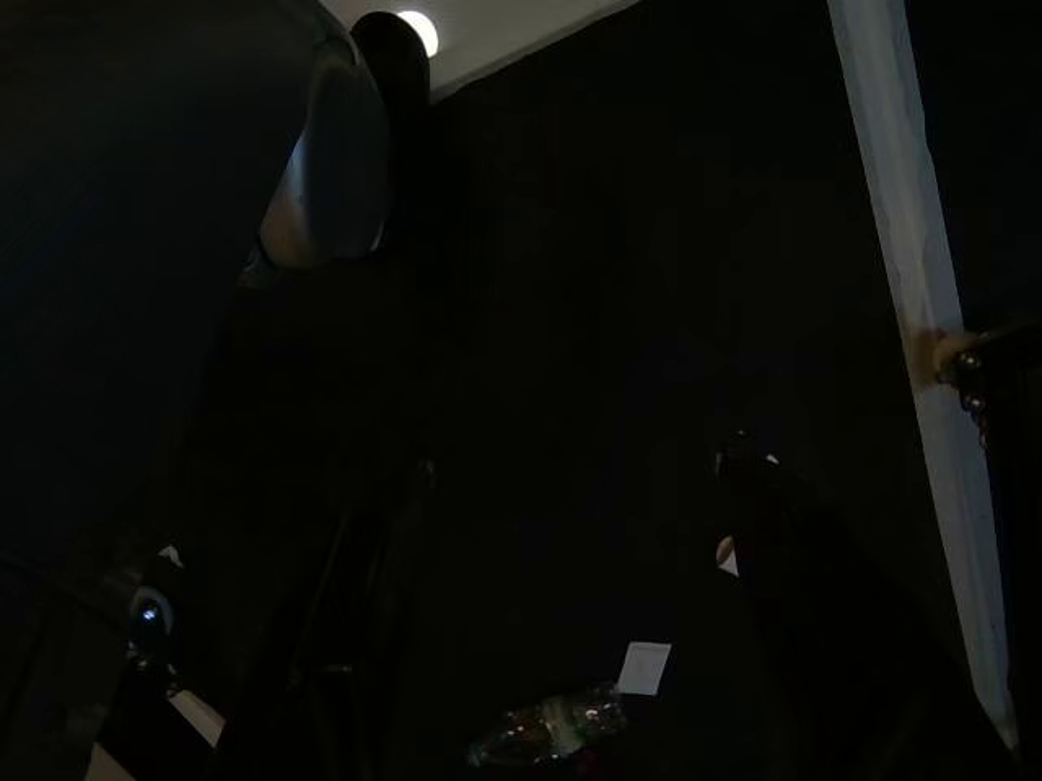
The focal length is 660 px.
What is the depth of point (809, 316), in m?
0.615
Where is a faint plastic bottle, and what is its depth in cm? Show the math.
Pixel: (547, 731)
Edge pixels: (470, 749), (623, 711)
Size in pixels = √((623 − 470)² + (749 − 711)²) = 158 px
Physical size ≈ 18.0 cm
Distance from the camera = focal length × physical size ÷ size in pixels = 660 × 18.0 ÷ 158 = 75.2 cm
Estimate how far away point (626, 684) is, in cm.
73.9
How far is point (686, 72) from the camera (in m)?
0.533
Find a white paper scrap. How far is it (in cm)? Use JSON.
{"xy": [645, 658], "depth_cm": 72.8}
